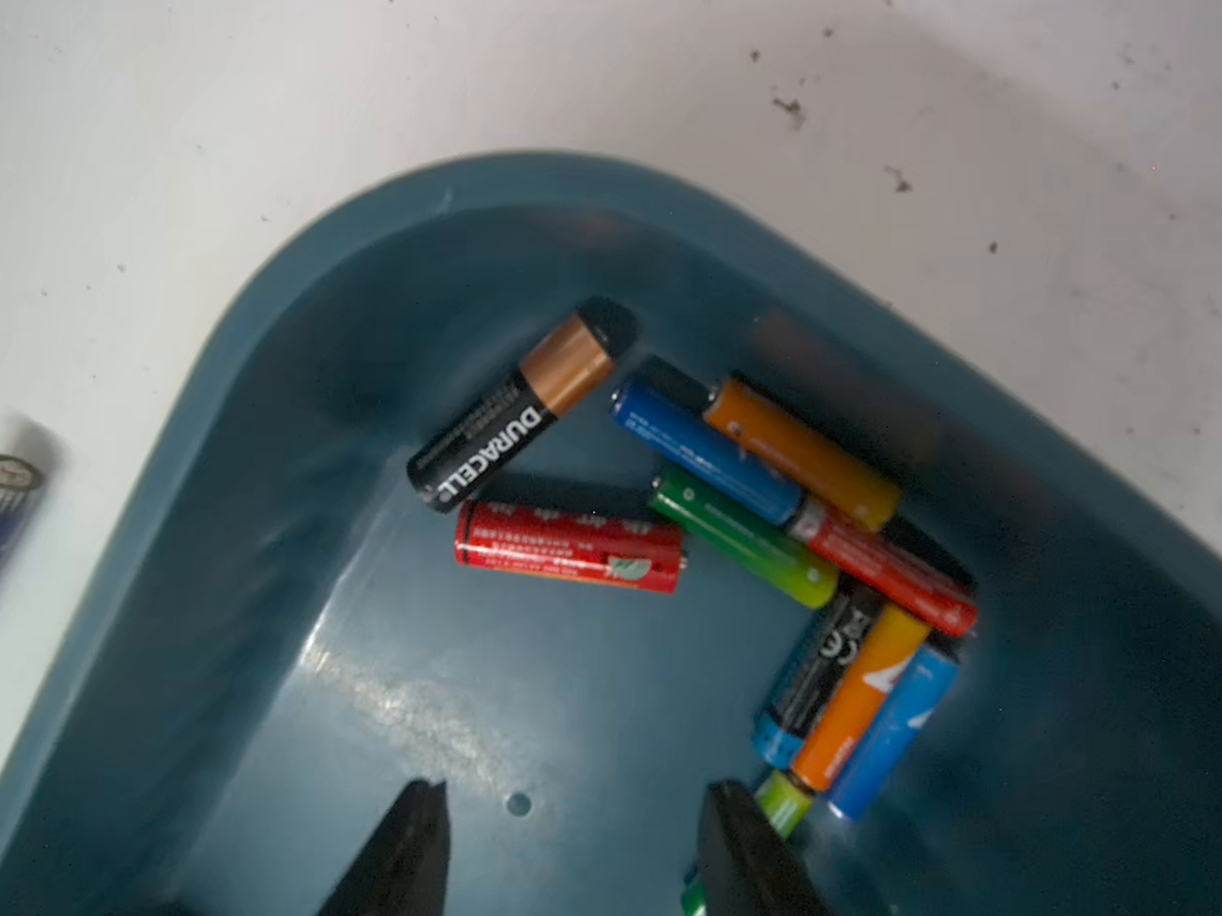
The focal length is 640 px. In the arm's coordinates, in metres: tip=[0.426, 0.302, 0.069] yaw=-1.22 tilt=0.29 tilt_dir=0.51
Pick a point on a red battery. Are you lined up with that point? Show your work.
Red battery: at (510, 538)
Going straight down, the gripper lands at: (571, 644)
Offset right in the image ≈ -0.013 m
Offset up in the image ≈ 0.026 m
Image right, in the arm's axes = (cos(yaw), sin(yaw)) = (cos(-1.22), sin(-1.22)) = (0.344, -0.939)
Image up, in the arm's axes = (-sin(yaw), cos(yaw)) = (0.939, 0.344)
Move = offset right · image right + offset up · image up = -0.013 · (0.344, -0.939) + 0.026 · (0.939, 0.344) = (0.020, 0.021) m
New position = tip + move = (0.426, 0.302) + (0.020, 0.021) = (0.446, 0.323) m
Distance to move = √(0.020² + 0.021²) = 0.029 m
Lined up (within 0.02 m)? 0.029 ≥ 0.02, so no
